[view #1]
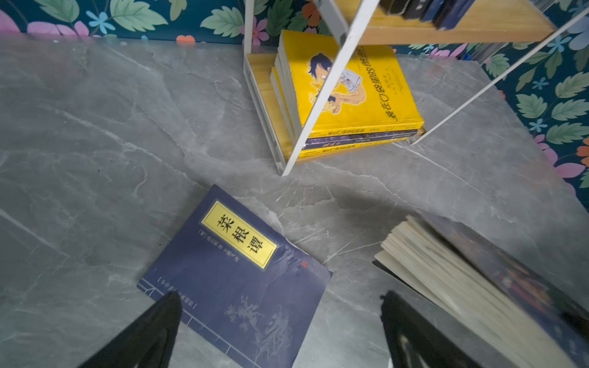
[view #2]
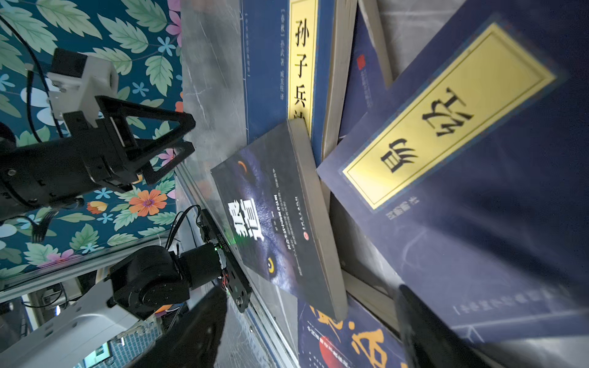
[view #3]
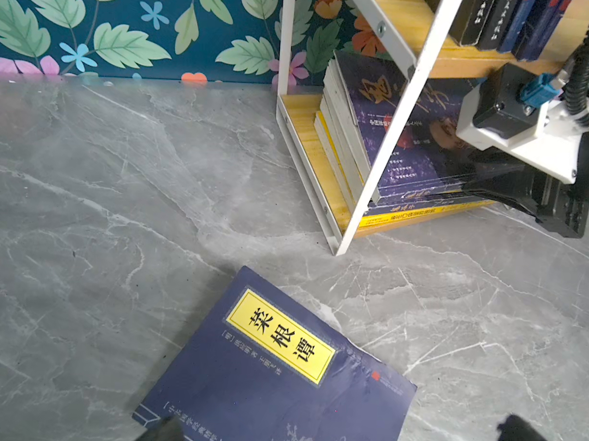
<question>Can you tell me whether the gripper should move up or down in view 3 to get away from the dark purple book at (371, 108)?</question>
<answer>down</answer>
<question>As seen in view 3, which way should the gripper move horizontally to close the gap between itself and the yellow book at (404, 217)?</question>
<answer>right</answer>
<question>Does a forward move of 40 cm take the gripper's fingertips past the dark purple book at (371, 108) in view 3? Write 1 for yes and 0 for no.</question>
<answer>1</answer>
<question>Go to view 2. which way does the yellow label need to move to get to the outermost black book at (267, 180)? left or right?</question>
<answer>left</answer>
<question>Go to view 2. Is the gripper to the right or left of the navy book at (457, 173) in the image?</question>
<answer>left</answer>
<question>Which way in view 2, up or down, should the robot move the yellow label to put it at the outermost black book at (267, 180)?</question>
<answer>down</answer>
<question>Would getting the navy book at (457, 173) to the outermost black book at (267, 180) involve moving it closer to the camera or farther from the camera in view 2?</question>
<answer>farther</answer>
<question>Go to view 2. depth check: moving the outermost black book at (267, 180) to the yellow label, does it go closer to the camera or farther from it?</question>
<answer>closer</answer>
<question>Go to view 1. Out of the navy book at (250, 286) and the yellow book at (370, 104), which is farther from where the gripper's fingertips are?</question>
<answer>the yellow book</answer>
